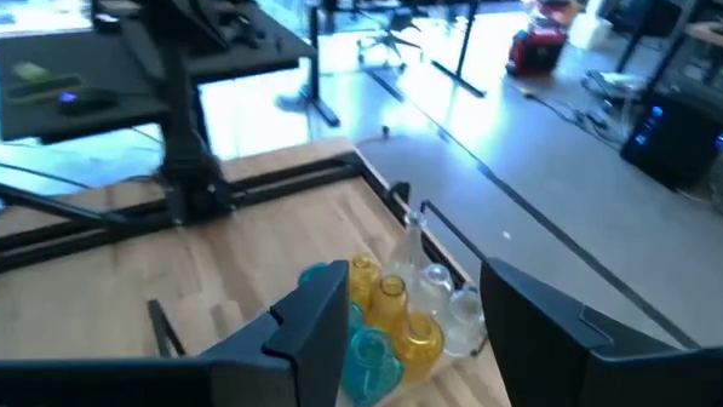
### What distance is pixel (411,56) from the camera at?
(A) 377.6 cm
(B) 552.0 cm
(A)

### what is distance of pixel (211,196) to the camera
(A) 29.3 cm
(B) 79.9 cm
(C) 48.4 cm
(B)

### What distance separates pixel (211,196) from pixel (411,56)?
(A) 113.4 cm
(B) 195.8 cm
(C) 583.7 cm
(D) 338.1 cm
(D)

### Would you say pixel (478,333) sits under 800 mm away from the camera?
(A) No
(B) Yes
(B)

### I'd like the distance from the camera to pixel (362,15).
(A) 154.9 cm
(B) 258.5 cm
(B)

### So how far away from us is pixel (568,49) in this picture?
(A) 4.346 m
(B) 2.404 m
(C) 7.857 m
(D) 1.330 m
(A)

